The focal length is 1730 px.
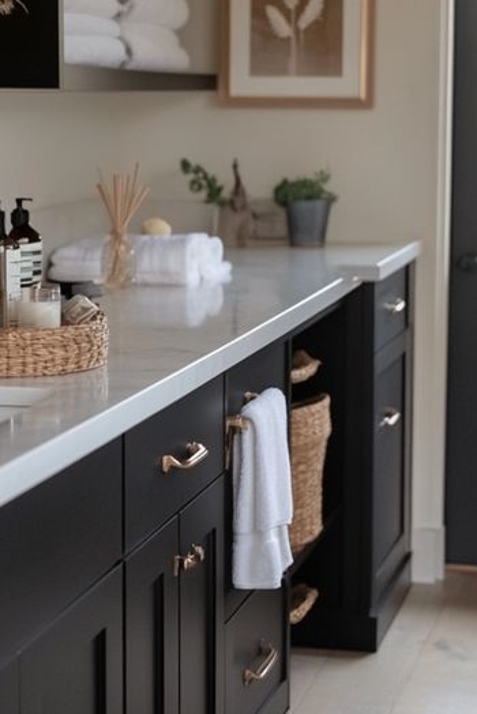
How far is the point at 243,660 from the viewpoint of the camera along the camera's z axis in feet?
10.6

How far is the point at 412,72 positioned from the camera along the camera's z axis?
450cm

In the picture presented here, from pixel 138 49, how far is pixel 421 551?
1.69m

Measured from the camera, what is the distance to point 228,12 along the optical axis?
4535mm

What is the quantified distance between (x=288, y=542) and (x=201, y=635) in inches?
11.9

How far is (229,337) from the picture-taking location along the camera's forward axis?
2.98 metres

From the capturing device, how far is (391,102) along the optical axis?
14.8 ft

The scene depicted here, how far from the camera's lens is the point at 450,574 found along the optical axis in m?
4.90

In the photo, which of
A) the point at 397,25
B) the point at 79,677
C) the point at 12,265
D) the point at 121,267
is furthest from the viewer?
the point at 397,25

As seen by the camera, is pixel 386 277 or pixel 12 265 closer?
pixel 12 265

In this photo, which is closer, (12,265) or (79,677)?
(79,677)

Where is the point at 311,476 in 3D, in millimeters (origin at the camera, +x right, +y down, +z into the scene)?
(156, 256, 3762)

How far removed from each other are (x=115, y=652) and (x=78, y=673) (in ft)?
0.46

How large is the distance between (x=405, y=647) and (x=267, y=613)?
2.95 feet

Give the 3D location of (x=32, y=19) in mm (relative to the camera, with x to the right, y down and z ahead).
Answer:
(-381, -623, 3147)

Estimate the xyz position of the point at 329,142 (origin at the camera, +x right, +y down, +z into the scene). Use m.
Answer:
(0.24, -0.57, 4.58)

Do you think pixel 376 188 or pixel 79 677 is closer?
pixel 79 677

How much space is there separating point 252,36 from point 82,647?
102 inches

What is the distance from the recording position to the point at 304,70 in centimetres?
454

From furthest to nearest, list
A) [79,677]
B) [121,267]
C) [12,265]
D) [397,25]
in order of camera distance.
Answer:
1. [397,25]
2. [121,267]
3. [12,265]
4. [79,677]

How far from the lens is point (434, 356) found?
4657 millimetres

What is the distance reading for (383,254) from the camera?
4242 millimetres

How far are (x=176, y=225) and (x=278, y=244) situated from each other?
12.6 inches
